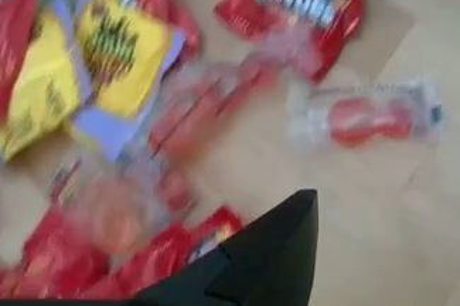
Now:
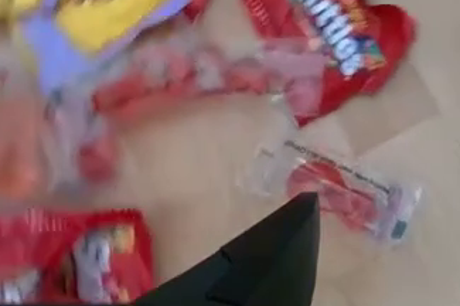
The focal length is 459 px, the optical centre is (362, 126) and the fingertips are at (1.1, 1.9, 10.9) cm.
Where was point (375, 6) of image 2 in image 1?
out of view
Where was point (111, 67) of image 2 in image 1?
[152, 115]
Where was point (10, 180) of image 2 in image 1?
[117, 235]
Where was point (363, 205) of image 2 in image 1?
[397, 112]
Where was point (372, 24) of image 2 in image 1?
out of view
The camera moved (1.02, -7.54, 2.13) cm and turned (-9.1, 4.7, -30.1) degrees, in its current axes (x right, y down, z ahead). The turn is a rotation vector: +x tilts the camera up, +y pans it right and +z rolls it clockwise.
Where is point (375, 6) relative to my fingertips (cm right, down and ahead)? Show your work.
Match in image 1: out of view, so can't triangulate
Depth ≈ 21.5 cm
Right of the camera = (x - centre x) · depth / focal length = (375 - 362) · 21.5 / 459 = 0.6 cm
Down from the camera = (y - centre y) · depth / focal length = (6 - 126) · 21.5 / 459 = -5.6 cm
Offset = (right, down, depth) - fingertips = (0.6, -5.6, 21.5) - (1.1, 1.9, 10.9) = (-0.5, -7.5, 10.6) cm
Between the fingers? no
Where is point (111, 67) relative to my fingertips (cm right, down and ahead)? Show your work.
Match in image 1: (152, 115)
Lens distortion: small
With the camera's turn undone = (152, 115) rotated by (9.1, -4.7, 30.1) degrees = (154, -81)
Disparity in y = -81 - 67 = -148 px
Pixels from centre = -81 - 126 = -207 px
Depth = (focal length · move down - pixels from centre · move ahead) / disparity = (459 · (-7.54) - (-207) · 2.13) / (-148) = (-3460.86 - (-440.91)) / (-148) = -3019.95 / (-148) = 20.4 cm
Right of the camera ≈ -11.3 cm
Down from the camera ≈ -2.7 cm
Offset = (right, down, depth) - fingertips = (-11.3, -2.7, 20.4) - (1.1, 1.9, 10.9) = (-12.4, -4.6, 9.5) cm
Between the fingers? no
